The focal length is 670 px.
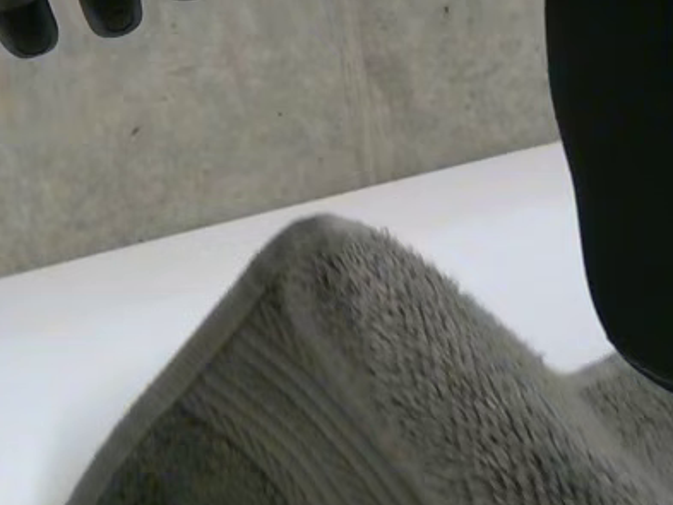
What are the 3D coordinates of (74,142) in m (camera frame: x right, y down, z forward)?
(-0.226, -0.095, 0.570)

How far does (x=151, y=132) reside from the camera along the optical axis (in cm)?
58.6

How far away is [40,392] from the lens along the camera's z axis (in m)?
0.373

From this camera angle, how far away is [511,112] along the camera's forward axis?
2.246 feet

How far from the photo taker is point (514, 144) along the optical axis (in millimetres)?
695

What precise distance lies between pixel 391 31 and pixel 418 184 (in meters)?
0.145

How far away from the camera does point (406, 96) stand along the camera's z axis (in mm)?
647

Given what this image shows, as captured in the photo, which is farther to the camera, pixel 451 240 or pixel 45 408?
pixel 451 240

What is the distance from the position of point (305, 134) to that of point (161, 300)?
231 mm

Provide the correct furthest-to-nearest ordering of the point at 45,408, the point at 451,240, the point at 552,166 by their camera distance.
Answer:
the point at 552,166 → the point at 451,240 → the point at 45,408

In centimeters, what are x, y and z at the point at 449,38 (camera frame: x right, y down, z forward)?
(10.8, -20.6, 64.3)

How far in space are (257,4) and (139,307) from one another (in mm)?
289

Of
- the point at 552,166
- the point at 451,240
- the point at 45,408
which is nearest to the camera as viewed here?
the point at 45,408

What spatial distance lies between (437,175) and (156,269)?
0.288 meters

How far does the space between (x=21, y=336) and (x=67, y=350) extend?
56mm

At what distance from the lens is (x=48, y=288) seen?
21.15 inches

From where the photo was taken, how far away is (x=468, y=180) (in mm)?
627

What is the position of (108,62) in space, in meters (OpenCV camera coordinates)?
(-0.193, -0.162, 0.559)

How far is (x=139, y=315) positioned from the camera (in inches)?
17.92

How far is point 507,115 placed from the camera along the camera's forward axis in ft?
2.246

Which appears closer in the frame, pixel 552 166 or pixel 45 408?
pixel 45 408

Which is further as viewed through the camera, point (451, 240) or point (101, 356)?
point (451, 240)

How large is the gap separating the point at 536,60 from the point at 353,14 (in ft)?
0.656
